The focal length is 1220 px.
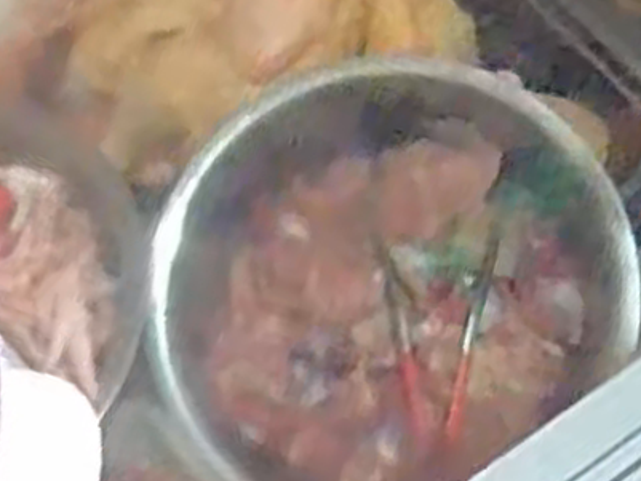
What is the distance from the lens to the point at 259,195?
914 millimetres

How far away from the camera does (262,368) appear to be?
888 mm

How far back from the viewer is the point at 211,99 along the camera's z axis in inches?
37.99

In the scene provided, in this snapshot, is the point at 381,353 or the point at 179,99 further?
the point at 179,99

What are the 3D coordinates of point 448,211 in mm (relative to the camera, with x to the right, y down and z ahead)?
(93, -21, 890)

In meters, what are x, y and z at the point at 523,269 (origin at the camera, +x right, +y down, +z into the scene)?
(0.147, 0.021, 0.885)

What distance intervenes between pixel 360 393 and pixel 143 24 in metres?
0.441

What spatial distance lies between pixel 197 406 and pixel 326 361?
10.3 cm

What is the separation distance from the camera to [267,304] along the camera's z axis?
899mm

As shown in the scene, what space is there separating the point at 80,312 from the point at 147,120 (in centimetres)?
18.7

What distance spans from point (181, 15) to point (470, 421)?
48.1 centimetres

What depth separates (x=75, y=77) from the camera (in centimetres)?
117.2

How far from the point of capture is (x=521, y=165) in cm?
88.8

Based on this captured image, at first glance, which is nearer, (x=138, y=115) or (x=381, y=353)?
(x=381, y=353)

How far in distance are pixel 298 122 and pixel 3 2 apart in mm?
459

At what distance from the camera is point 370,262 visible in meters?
0.887

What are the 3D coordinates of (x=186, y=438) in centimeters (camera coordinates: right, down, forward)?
(-9.3, 13.7, 84.4)

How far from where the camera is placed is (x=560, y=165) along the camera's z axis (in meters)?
0.881

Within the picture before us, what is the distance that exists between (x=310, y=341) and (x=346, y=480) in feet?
0.336

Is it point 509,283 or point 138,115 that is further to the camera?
point 138,115

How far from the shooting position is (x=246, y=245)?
36.12 inches
